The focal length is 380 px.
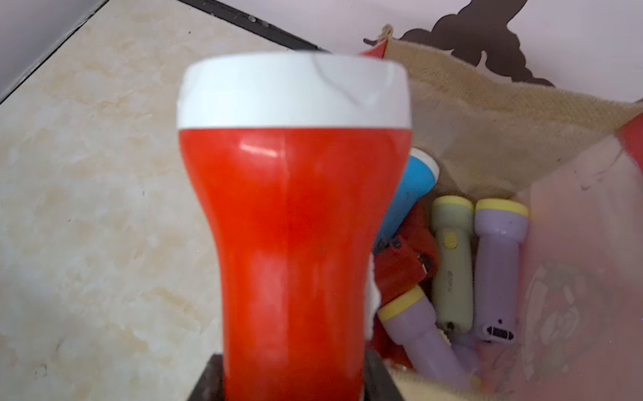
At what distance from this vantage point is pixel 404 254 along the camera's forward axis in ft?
1.136

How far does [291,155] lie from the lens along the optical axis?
0.063 m

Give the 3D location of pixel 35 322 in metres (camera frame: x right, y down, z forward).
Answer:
(-0.305, 0.120, 0.392)

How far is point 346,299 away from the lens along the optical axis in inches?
2.97

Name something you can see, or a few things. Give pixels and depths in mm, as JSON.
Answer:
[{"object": "red flashlight", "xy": [295, 246], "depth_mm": 69}, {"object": "tote bag", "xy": [498, 130], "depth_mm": 303}, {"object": "lilac flashlight", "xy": [495, 264], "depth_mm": 370}]

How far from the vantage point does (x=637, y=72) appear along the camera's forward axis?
0.428 metres

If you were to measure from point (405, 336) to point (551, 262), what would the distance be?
0.142 meters

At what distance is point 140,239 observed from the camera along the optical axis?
1.413 feet

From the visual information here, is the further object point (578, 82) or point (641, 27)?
point (578, 82)

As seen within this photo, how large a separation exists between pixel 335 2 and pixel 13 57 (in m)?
0.489

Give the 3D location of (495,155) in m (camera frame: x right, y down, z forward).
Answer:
(0.152, -0.039, 0.342)

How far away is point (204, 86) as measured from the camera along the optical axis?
6.6cm

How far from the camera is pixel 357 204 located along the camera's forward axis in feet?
0.233

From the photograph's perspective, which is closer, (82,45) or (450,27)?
(450,27)

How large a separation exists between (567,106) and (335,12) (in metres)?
0.351

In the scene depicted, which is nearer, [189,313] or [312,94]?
[312,94]

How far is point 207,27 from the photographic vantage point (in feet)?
1.820

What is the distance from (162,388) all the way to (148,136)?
0.281 m
